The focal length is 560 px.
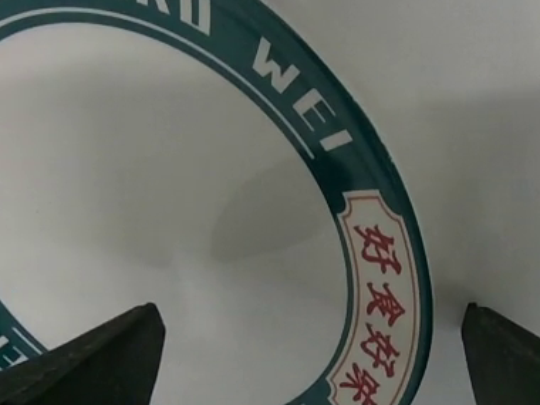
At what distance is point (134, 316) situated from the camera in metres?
0.136

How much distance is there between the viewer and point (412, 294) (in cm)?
12.8

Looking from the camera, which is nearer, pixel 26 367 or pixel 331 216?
pixel 26 367

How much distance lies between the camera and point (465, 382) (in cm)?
14.9

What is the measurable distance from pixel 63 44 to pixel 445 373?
5.21 inches

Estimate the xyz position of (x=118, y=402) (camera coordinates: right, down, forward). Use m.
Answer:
(-0.032, 0.043, 0.120)

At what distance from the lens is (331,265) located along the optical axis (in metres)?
0.144

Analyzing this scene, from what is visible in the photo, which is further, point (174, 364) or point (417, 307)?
point (174, 364)

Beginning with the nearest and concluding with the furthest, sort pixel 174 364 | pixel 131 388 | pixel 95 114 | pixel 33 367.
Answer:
1. pixel 33 367
2. pixel 131 388
3. pixel 95 114
4. pixel 174 364

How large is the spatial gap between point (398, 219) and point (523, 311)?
4.4 cm

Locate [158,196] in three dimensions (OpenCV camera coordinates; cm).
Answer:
(-3.0, -0.1, 15.7)

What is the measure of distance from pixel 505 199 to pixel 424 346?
0.133ft

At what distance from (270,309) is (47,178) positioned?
0.247 feet

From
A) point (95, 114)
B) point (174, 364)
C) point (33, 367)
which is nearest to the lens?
point (33, 367)

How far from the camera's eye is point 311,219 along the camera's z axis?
0.460ft

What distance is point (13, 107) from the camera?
0.164 meters

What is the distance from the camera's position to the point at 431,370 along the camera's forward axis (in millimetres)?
151

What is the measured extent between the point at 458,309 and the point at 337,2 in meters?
0.080

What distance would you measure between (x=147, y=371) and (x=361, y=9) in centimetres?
9.8

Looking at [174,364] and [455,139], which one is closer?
[455,139]

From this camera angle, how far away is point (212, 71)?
0.133 meters

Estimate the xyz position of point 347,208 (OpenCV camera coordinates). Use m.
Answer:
(0.019, 0.001, 0.131)

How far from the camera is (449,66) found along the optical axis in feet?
0.370
